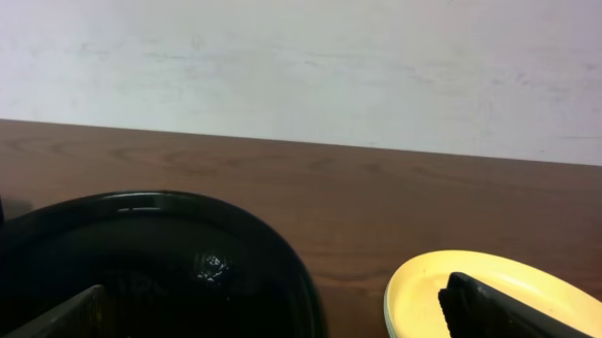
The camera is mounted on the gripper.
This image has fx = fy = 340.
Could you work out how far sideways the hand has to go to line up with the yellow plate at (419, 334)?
right 12.3 centimeters
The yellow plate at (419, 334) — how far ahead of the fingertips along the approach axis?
12.5 centimeters
